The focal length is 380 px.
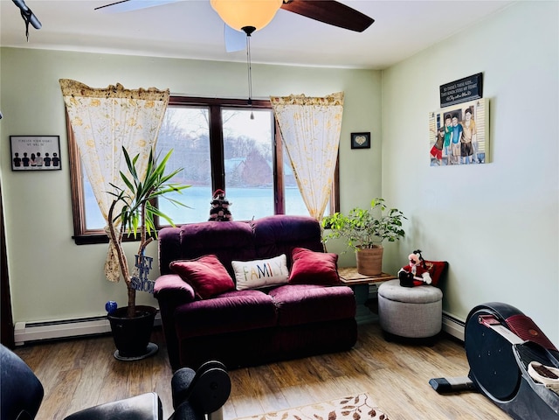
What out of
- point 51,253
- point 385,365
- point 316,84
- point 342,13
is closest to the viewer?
point 342,13

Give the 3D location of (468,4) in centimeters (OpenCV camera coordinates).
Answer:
(129, -140, 261)

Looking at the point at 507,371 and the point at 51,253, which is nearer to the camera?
the point at 507,371

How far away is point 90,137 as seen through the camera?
3350 millimetres

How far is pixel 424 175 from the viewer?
11.7 feet

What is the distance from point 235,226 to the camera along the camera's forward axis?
3512 mm

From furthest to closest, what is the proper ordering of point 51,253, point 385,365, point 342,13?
point 51,253
point 385,365
point 342,13

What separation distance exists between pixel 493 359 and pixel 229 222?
89.9 inches

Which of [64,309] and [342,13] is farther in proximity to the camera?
[64,309]

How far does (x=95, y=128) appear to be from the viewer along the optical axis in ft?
11.0

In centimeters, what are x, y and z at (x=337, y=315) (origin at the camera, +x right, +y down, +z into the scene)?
(46, 83, 300)

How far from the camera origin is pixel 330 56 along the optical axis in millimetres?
3676

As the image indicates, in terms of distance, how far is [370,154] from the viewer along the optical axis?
4.25 meters

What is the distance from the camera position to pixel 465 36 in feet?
9.93

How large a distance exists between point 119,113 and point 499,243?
10.8ft

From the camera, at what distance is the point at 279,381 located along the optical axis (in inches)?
105

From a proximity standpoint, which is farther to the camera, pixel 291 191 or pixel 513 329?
pixel 291 191

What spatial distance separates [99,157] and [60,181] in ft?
1.32

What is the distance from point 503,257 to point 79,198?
139 inches

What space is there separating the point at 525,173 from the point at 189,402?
2529 mm

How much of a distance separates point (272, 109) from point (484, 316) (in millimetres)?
2691

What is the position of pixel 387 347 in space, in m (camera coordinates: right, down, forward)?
(0.89, 1.14, 3.16)

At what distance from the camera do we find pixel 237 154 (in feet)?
12.7
